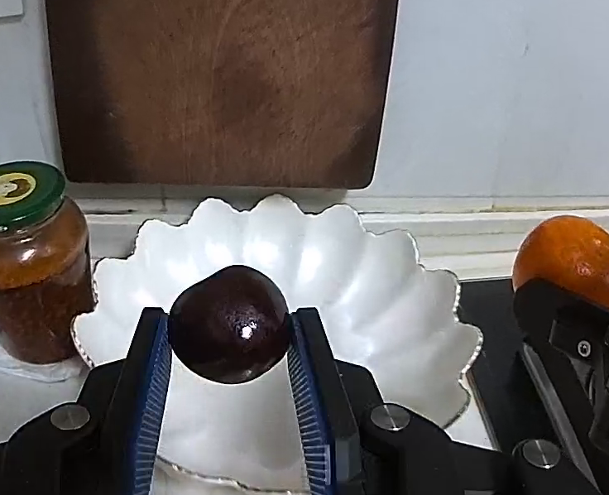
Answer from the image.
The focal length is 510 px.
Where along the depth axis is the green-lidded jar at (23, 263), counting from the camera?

It's 301 mm away.

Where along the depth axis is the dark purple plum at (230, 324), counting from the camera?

It's 114 mm away.

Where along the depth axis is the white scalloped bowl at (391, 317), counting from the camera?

It's 425 mm away.

